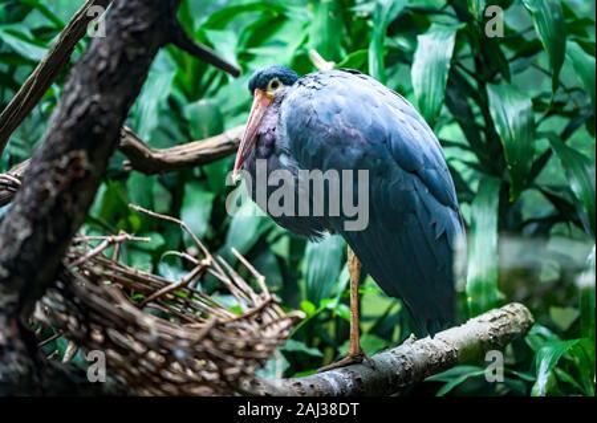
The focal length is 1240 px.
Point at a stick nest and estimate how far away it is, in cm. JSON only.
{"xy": [166, 320], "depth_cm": 234.0}
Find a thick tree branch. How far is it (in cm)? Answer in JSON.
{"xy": [411, 360], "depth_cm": 288.0}
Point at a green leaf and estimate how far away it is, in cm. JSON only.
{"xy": [483, 248], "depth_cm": 368.7}
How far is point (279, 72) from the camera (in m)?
2.808
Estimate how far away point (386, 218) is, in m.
2.729
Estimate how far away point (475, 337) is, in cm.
311.7
